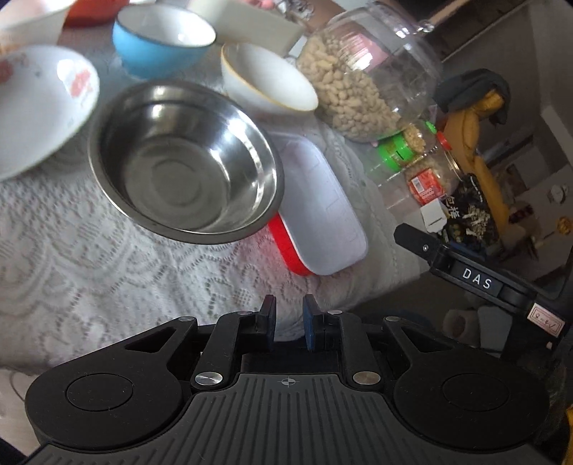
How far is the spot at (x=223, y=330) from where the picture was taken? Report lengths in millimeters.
around 86 millimeters
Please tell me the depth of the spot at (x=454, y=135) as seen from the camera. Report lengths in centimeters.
around 118.1 centimeters
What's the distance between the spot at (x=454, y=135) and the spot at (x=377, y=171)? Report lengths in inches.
around 41.0 inches
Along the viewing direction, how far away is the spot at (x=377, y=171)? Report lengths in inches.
around 21.6 inches
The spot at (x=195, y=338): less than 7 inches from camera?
yes
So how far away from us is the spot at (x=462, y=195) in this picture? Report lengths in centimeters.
around 60.0 centimeters
